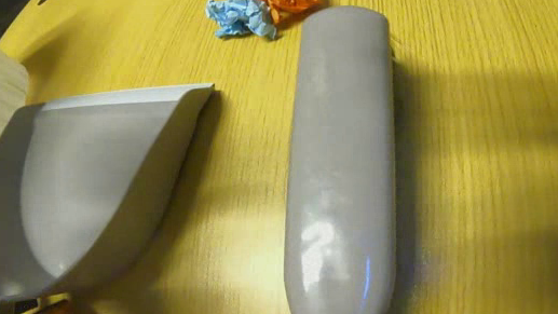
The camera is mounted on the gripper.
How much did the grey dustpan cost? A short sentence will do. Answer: I can't tell its price from a photo.
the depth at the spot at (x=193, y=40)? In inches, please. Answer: 9.1 inches
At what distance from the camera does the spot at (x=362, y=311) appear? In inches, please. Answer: 3.7 inches
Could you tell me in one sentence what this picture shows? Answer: A grey dustpan and a long, rounded grey object that looks like a hand brush lie on a yellowish wood-grain surface, with crumpled blue and orange scraps near the top.
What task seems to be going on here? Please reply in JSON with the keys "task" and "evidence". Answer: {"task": "probably sweeping up crumpled scraps from a table", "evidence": "a dustpan, what looks like a hand brush, and crumpled blue and orange scraps on a wood-grain surface"}
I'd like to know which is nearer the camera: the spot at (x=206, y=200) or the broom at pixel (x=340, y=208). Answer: the broom at pixel (x=340, y=208)
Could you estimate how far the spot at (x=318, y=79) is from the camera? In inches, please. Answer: 5.0 inches
